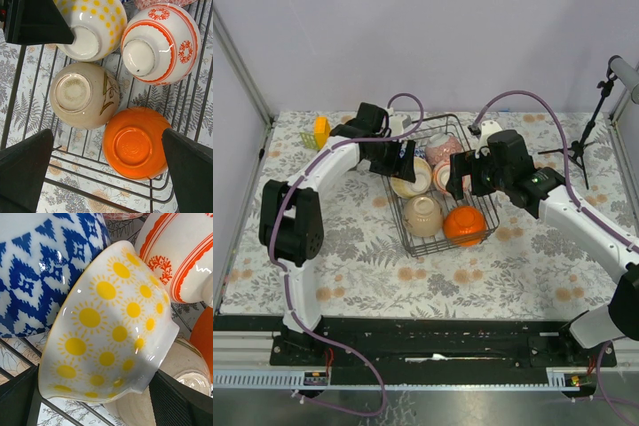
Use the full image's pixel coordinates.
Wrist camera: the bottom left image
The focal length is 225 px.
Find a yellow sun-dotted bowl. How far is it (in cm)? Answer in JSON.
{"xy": [105, 322], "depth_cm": 11.0}
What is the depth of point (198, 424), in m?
0.074
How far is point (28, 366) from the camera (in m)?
0.234
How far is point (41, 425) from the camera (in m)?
0.257
